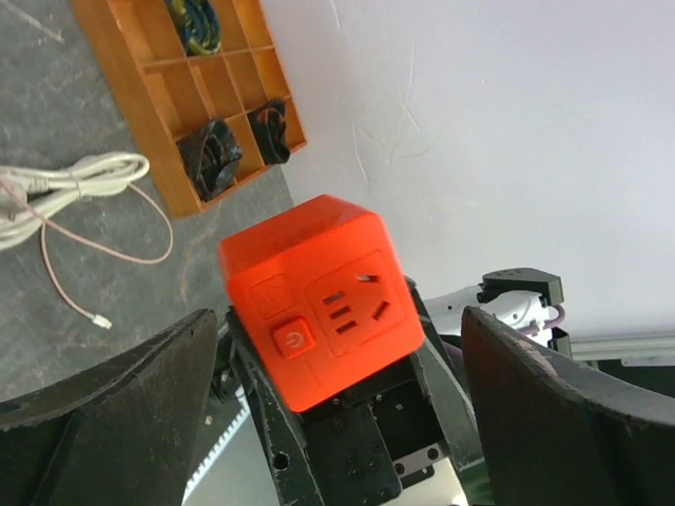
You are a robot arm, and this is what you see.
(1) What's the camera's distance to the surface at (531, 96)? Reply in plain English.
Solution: Measured from the camera, the surface at (531, 96) is 69.8 centimetres away.
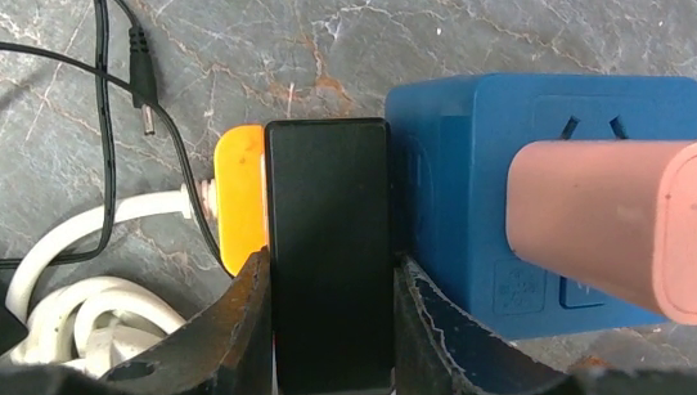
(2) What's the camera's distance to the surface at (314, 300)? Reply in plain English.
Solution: Measured from the camera, the surface at (314, 300) is 13.0 centimetres away.
